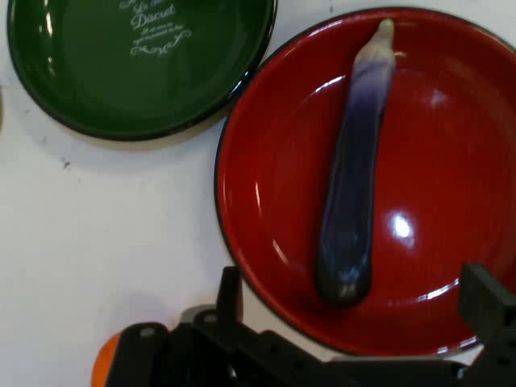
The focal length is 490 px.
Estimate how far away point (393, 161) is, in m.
0.368
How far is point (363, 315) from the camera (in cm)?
34.6
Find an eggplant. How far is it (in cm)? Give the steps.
Location: (355, 194)
Edge pixels: (339, 305), (369, 39)
Size in the image = √((369 - 339)² + (305 - 39)²) = 268 px
True size ≈ 18.9 cm
Depth = focal length × true size / size in the image = 490 × 18.9 / 268 = 34.6 cm
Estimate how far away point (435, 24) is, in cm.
34.4
